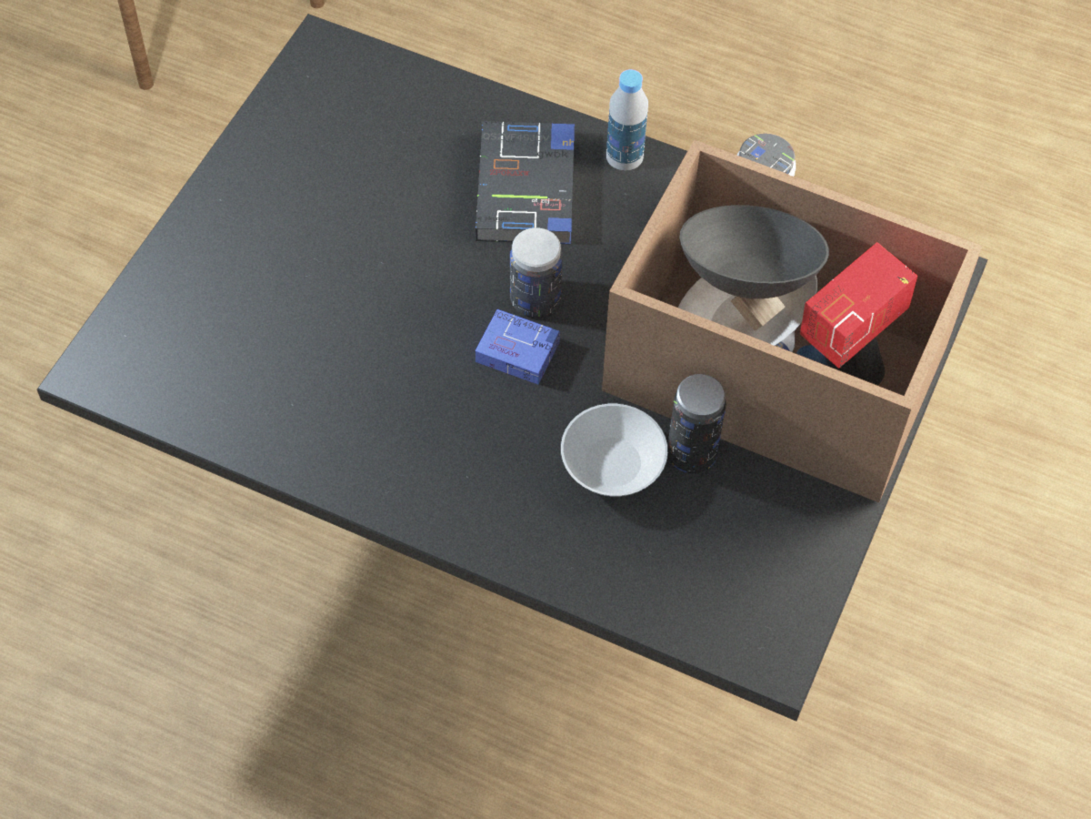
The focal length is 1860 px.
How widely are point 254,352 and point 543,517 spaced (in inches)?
17.61

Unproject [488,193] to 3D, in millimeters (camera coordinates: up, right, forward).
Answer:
(294, -77, 2537)

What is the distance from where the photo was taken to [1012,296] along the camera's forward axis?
3.33 metres

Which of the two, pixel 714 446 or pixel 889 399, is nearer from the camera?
pixel 889 399

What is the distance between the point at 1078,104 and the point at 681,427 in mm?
1683

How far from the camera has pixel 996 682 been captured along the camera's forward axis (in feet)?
9.63

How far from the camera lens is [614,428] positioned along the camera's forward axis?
2.36 metres

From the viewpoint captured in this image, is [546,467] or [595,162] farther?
[595,162]

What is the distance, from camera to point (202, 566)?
3021 mm

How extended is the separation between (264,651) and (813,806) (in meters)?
0.89

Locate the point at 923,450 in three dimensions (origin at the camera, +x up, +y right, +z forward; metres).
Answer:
(-0.070, 0.640, 3.158)

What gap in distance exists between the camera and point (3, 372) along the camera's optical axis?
10.538 ft

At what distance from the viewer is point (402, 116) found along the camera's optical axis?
2.64 metres

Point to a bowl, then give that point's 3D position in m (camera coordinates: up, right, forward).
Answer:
[614,449], at (-0.051, 0.087, 2.354)

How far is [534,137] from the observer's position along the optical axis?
101.98 inches

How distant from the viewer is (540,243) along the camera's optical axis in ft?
7.83

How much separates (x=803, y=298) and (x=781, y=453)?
0.20 metres

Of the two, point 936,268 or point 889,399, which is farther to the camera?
point 936,268

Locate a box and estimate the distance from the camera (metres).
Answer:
(857,305), 2.202 metres
